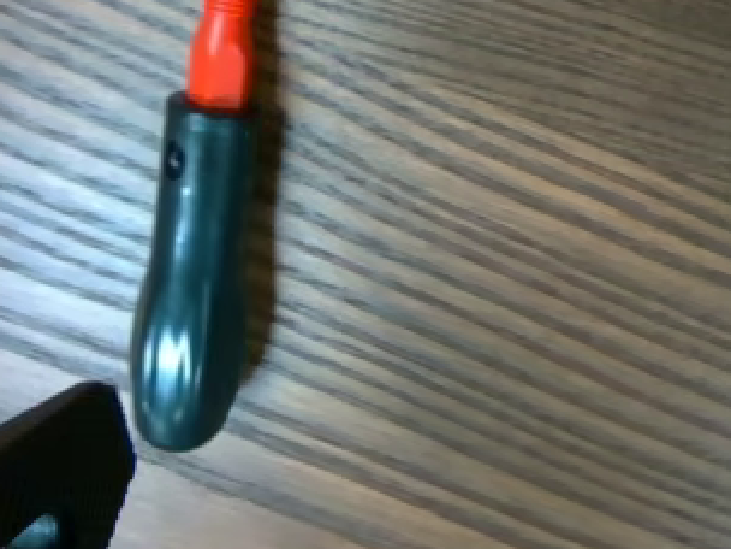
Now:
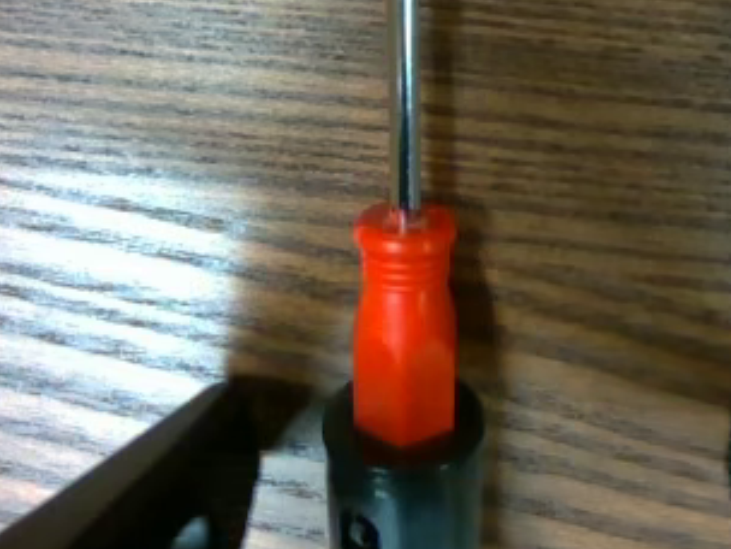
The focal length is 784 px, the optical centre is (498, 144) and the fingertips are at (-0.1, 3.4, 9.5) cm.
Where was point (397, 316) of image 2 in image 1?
[217, 28]
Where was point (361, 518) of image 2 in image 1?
[177, 147]
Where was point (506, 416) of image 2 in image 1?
[287, 141]
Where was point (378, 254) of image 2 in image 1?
out of view
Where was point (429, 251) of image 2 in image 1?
out of view
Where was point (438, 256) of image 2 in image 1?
[247, 0]
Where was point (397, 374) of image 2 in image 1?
[212, 60]
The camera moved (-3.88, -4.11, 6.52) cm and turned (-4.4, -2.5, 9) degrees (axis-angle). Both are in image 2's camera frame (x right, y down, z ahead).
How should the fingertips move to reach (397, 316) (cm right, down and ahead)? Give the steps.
Match in image 1: (217, 28)
Lens distortion: small
With the camera's turn undone = (217, 28) rotated by (4.4, 2.5, -9) degrees = (233, 11)
Shift in y = 11 − 316 = -305 px
Pixels from centre = 11 − 144 = -133 px
Depth = (focal length × move down − pixels from centre × move ahead) / shift = (784 × (-4.11) − (-133) × 6.52) / (-305) = (-3222.24 − (-867.16)) / (-305) = -2355.08 / (-305) = 7.7 cm
Right of the camera = (x − centre x) × depth / focal length = (397 − 498) × 7.7 / 784 = -1.0 cm
Down from the camera = (y − centre y) × depth / focal length = (316 − 144) × 7.7 / 784 = 1.7 cm
From the fingertips = (right, down, depth) − fingertips = (-1.0, 1.7, 7.7) − (-0.1, 3.4, 9.5) = (-0.9, -1.7, -1.8) cm
Between the fingers? no
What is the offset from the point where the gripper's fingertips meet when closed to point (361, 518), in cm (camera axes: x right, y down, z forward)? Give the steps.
Match in image 1: (177, 147)
Lens distortion: small
With the camera's turn undone = (177, 147) rotated by (4.4, 2.5, -9) degrees = (216, 134)
Shift in y = 134 − 518 = -384 px
Pixels from centre = 134 − 144 = -10 px
Depth = (focal length × move down − pixels from centre × move ahead) / shift = (784 × (-4.11) − (-10) × 6.52) / (-384) = (-3222.24 − (-65.2)) / (-384) = -3157.04 / (-384) = 8.2 cm
Right of the camera = (x − centre x) × depth / focal length = (361 − 498) × 8.2 / 784 = -1.4 cm
Down from the camera = (y − centre y) × depth / focal length = (518 − 144) × 8.2 / 784 = 3.9 cm
From the fingertips = (right, down, depth) − fingertips = (-1.4, 3.9, 8.2) − (-0.1, 3.4, 9.5) = (-1.3, 0.5, -1.3) cm
Between the fingers? yes
